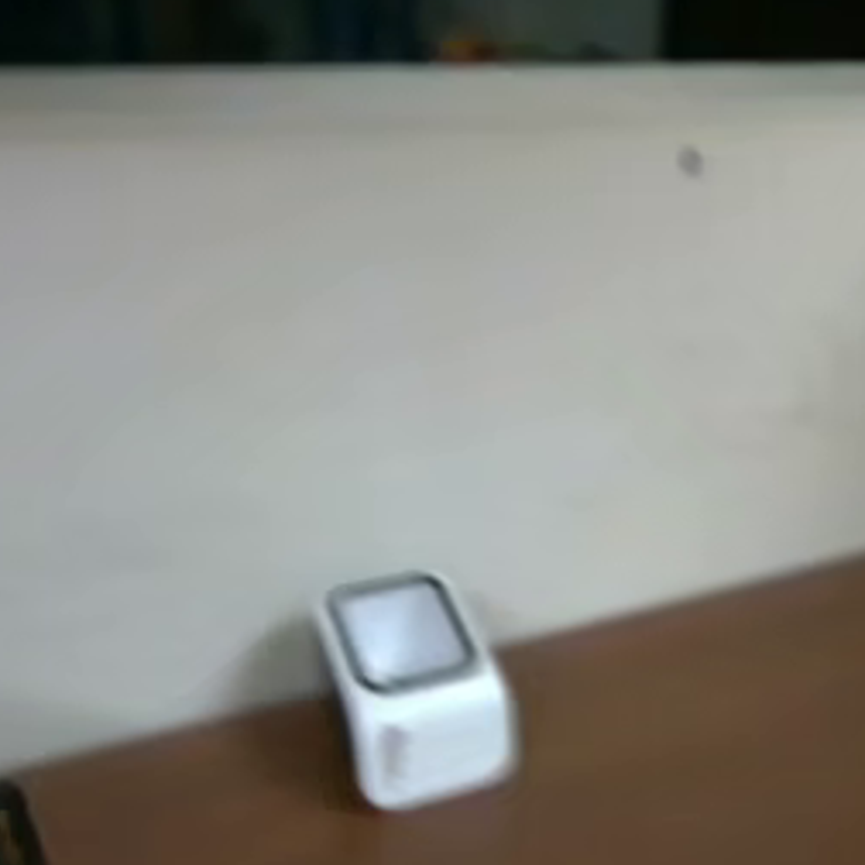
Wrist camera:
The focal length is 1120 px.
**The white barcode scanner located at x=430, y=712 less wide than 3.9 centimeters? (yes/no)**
no

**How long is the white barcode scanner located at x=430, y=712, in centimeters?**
13.5 centimeters

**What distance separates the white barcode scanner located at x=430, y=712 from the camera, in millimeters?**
619 millimeters

